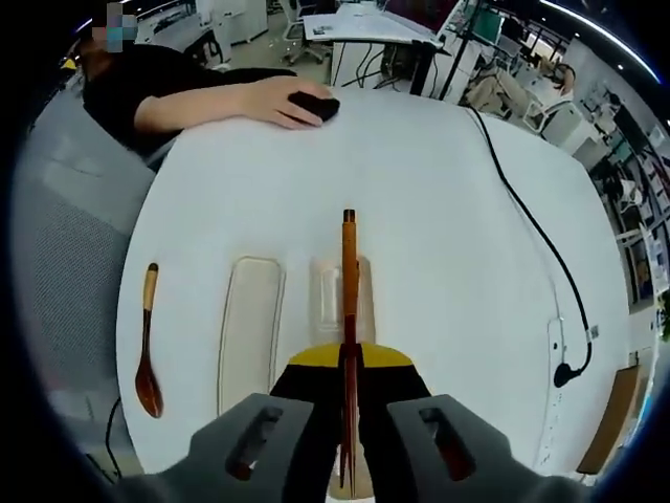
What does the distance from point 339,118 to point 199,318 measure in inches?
12.69

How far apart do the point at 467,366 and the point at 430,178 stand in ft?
0.738

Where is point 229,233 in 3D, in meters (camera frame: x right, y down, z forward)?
(-0.124, -0.012, 0.213)

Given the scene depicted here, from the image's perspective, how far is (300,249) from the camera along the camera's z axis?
21.1 centimetres

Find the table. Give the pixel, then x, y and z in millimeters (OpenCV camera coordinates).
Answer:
[450,263], at (110, 20, 215)

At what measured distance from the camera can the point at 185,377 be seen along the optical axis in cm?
14.6

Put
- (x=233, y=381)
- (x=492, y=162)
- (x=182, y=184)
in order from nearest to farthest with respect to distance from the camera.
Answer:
1. (x=233, y=381)
2. (x=182, y=184)
3. (x=492, y=162)

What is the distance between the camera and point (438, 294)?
20.1cm

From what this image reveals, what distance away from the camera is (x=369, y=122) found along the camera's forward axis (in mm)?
303

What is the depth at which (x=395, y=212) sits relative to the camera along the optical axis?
0.236m

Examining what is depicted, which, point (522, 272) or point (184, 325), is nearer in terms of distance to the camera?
point (184, 325)

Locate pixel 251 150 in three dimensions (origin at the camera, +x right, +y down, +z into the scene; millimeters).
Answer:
(-129, -129, 264)

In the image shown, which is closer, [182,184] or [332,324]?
[332,324]

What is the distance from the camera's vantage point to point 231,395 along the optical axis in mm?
147

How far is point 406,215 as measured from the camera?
0.235 metres

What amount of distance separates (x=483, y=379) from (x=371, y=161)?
286mm

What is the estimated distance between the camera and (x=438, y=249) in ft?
0.725

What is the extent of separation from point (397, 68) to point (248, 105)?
7.409ft

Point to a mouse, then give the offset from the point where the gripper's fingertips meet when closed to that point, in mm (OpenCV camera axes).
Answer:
(314, 104), offset (-57, -256, 143)
